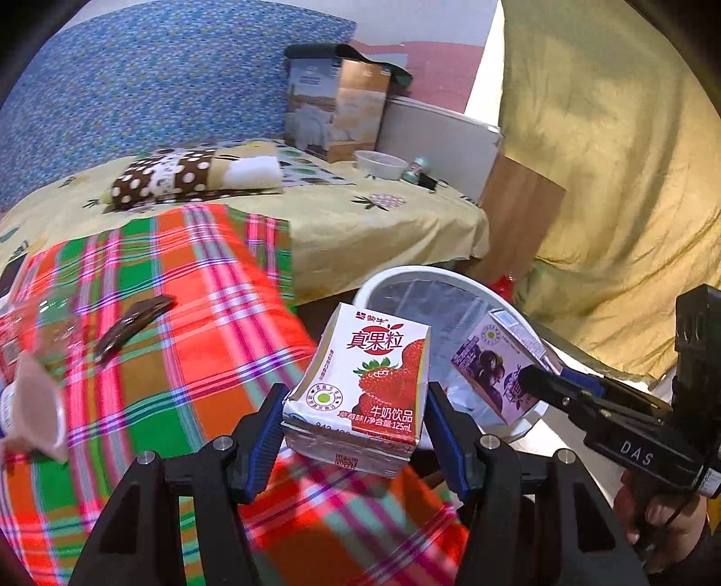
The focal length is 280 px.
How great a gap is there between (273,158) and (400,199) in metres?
0.408

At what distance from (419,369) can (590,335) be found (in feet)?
3.652

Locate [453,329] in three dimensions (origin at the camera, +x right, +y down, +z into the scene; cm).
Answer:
(14.0, 1.8, 39.1)

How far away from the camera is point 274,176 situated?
2.055 ft

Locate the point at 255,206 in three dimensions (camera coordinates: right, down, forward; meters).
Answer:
(-0.236, -0.256, 0.576)

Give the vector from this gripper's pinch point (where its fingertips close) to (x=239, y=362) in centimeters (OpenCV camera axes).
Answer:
(-8.7, -0.2, 6.0)

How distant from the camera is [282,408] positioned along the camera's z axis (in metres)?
0.100

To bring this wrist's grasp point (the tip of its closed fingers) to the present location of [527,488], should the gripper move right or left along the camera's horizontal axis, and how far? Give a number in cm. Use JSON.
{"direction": "right", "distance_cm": 5.1}

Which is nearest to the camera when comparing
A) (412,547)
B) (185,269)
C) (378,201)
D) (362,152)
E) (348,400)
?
(348,400)

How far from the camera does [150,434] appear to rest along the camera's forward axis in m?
0.131

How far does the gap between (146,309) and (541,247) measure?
3.643 feet

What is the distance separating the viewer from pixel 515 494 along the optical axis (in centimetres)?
5.1

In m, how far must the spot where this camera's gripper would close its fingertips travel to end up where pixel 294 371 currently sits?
0.081

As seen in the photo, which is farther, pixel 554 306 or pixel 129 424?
pixel 554 306

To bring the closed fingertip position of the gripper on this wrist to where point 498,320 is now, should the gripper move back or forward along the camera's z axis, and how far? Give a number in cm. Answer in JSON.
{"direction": "forward", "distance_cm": 3.9}

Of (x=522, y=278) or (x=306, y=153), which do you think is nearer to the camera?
(x=522, y=278)

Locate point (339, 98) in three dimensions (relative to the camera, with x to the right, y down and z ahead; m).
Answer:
(-0.070, -0.864, 0.849)

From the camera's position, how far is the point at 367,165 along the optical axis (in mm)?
982

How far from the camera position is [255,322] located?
0.219 metres

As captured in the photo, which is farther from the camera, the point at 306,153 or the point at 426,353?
the point at 306,153

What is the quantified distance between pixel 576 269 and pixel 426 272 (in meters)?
0.840

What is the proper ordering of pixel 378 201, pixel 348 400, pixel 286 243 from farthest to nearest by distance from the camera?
pixel 378 201 → pixel 286 243 → pixel 348 400

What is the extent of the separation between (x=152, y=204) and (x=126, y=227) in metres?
0.360

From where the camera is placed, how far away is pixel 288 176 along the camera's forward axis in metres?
0.804

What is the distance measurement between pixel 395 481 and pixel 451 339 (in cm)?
27.8

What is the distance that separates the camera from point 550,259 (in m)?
0.837

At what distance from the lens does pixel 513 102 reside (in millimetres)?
689
